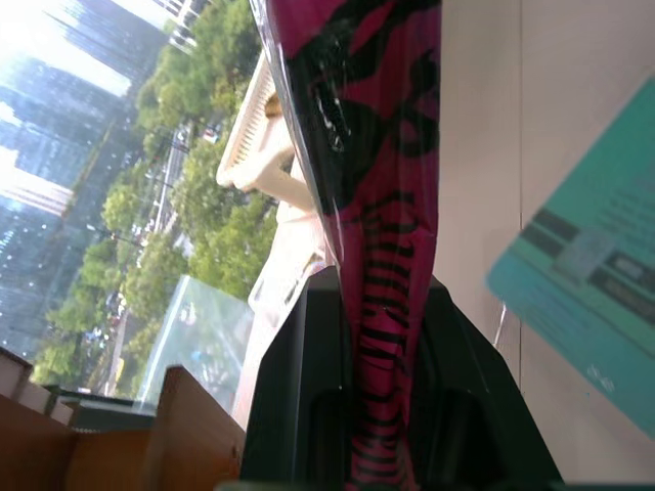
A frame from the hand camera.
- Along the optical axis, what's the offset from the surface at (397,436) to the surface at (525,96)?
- 245 mm
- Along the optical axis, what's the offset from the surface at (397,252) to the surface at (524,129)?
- 245 mm
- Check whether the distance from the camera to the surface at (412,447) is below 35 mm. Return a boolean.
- False
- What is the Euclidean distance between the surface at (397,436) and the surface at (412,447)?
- 3 mm
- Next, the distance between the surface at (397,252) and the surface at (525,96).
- 316 mm
